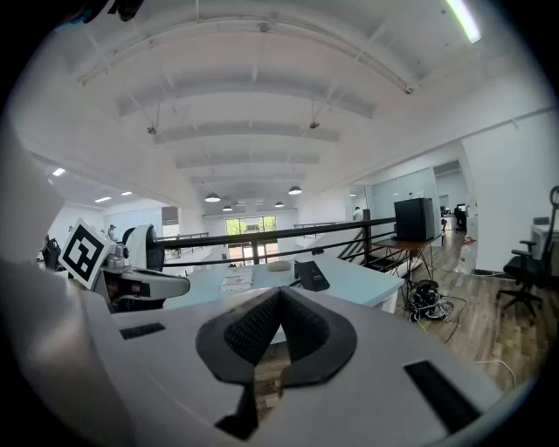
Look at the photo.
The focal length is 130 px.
depth at the point at (x=201, y=163)	4.07 m
distance between the point at (x=263, y=175) and the point at (x=333, y=177)	2.95 m
nearest pick (the point at (x=196, y=279), the point at (x=375, y=164))	the point at (x=196, y=279)
Distance (the point at (x=375, y=164), the point at (x=286, y=158))	3.14 m
